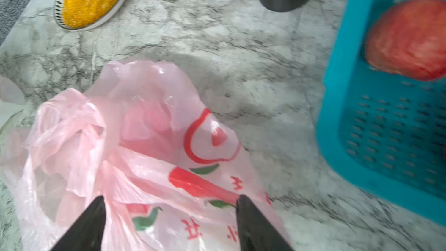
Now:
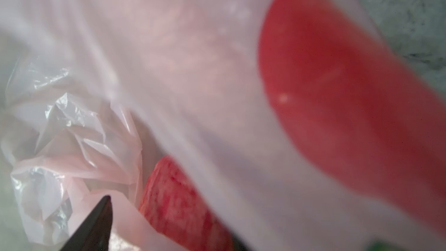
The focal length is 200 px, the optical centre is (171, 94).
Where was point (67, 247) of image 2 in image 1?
on the gripper
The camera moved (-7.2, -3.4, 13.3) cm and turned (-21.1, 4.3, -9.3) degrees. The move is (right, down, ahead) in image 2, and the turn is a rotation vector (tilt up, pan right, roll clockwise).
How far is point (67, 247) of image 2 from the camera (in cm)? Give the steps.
Match in image 1: it moves with the camera, so can't triangulate
Estimated depth ≈ 6.6 cm
